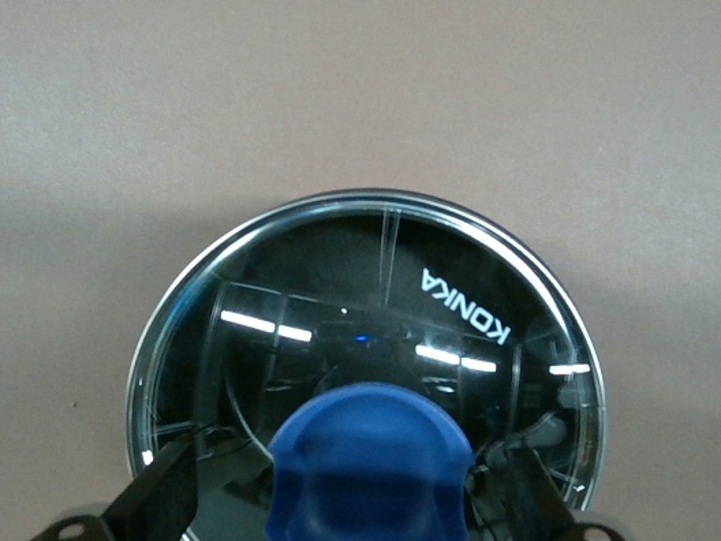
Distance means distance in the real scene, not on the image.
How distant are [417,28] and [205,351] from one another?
0.593 feet

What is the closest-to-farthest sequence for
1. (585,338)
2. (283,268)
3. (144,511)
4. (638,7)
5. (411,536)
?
1. (144,511)
2. (411,536)
3. (585,338)
4. (283,268)
5. (638,7)

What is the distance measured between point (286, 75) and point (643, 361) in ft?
0.76

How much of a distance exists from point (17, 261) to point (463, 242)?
0.745 ft

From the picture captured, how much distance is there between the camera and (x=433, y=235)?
0.606ft

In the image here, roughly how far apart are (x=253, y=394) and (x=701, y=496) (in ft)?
0.81

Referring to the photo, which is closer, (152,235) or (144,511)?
(144,511)

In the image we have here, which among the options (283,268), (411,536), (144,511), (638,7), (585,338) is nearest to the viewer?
(144,511)

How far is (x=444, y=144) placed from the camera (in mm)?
261

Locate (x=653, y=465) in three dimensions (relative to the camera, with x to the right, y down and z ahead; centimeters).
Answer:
(15.6, 10.4, 27.2)

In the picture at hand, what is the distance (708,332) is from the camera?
26.5cm

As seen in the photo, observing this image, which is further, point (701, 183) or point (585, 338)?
point (701, 183)

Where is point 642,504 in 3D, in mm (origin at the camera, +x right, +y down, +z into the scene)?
(152, 126, 274)

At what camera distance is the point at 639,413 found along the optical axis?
10.63 inches

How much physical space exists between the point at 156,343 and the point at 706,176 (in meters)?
0.27

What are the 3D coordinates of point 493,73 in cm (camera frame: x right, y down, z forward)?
(6.6, -9.7, 25.8)

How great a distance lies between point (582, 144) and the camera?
0.26 meters

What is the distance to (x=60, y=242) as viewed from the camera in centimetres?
27.1

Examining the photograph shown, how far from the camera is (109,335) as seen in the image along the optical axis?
0.28m

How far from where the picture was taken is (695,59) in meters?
0.25

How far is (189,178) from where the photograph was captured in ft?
0.88

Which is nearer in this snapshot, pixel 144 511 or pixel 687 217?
pixel 144 511
